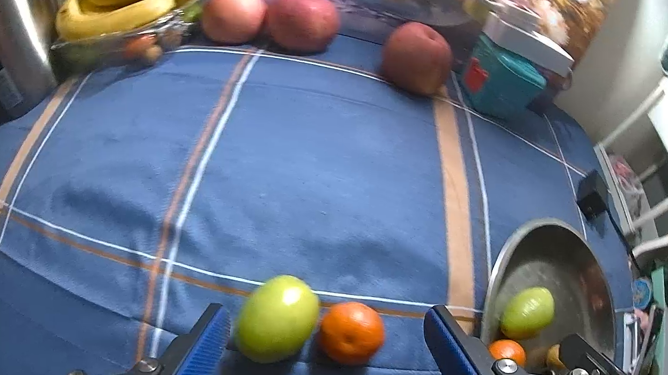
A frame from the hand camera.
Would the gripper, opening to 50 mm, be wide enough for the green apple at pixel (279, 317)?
Yes
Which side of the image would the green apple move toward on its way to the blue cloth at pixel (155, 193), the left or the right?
Left
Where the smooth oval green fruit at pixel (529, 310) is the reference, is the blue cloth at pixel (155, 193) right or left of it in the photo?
Left
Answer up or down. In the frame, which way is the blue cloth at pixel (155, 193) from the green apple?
Up
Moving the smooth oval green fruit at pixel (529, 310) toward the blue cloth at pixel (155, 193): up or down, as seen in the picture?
Up
